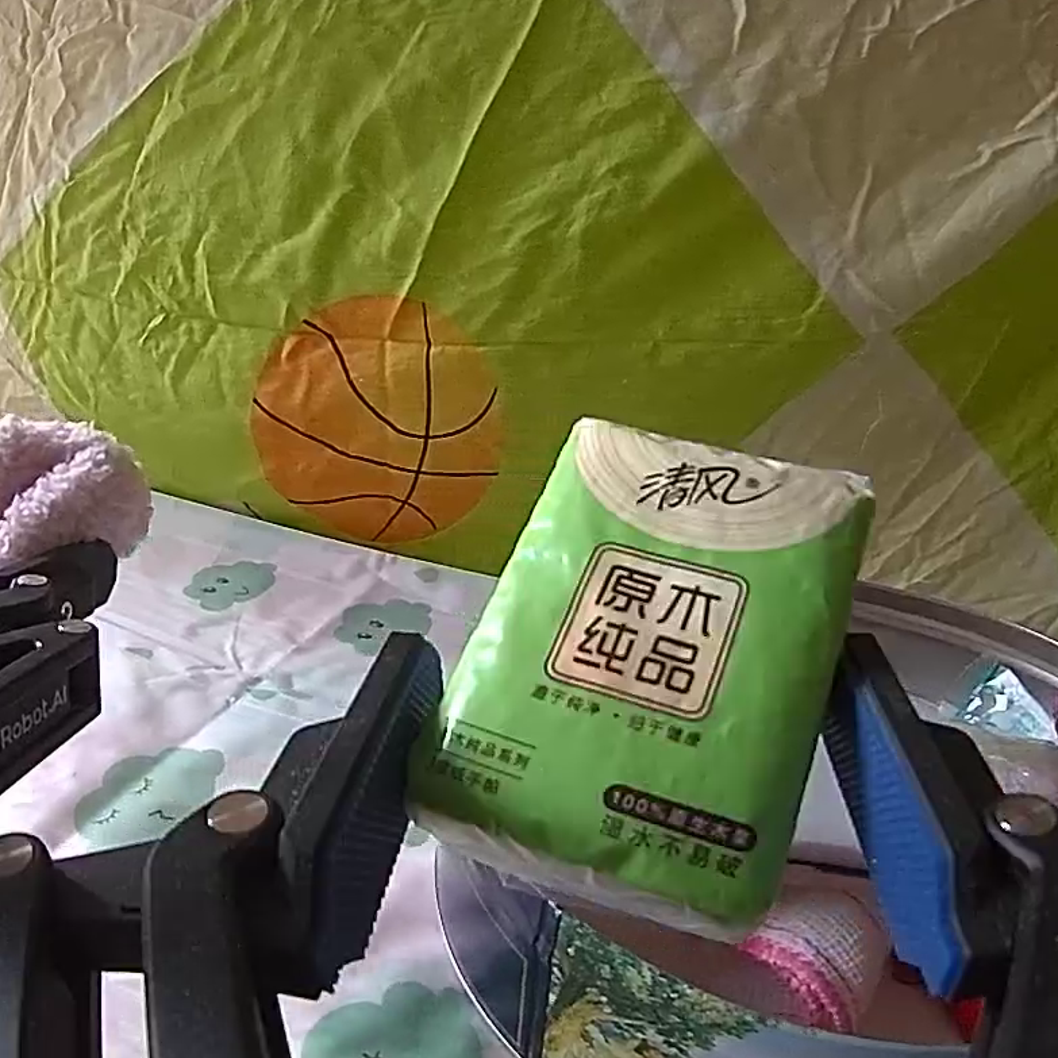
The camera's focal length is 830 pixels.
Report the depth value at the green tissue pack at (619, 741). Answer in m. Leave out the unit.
0.095
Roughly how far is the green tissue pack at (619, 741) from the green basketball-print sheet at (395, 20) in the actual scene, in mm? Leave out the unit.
393
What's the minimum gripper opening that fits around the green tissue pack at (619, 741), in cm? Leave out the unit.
4.6
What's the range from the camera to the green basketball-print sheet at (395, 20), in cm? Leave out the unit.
37.6
